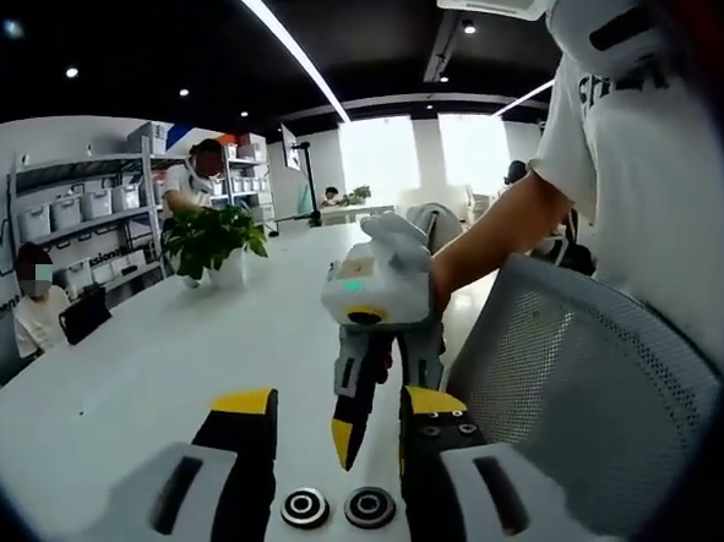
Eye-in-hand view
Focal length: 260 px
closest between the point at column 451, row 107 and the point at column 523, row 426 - The point at column 523, row 426
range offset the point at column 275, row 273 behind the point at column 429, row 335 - 701 mm
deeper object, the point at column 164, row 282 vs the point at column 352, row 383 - The point at column 164, row 282
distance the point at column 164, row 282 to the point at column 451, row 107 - 6240 mm
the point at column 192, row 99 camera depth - 2651 mm
